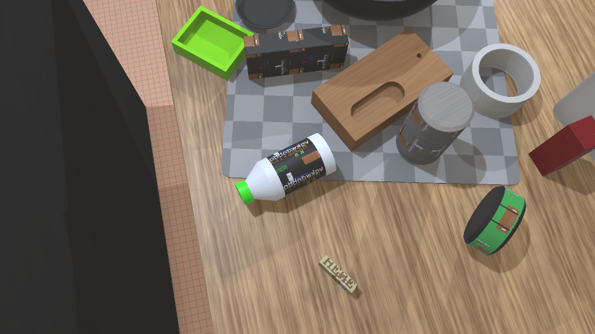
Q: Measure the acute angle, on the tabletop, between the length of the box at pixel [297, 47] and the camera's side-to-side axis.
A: 9 deg.
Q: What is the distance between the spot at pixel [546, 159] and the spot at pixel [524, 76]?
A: 127 mm.
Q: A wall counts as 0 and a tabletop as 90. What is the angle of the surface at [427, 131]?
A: 0 deg.
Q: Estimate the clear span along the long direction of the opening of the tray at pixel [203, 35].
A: 83 mm.
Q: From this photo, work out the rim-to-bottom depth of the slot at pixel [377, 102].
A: 11 mm.
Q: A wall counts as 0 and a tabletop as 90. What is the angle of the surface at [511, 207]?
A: 80 deg.
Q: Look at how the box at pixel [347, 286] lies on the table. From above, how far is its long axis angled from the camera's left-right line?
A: 44 deg.
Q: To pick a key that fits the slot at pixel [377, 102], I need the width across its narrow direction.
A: 34 mm.
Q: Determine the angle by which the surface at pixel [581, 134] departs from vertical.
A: 89 deg.
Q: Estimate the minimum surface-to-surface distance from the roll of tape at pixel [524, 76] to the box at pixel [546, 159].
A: 61 mm.
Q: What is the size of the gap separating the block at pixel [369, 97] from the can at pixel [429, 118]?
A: 13 mm.
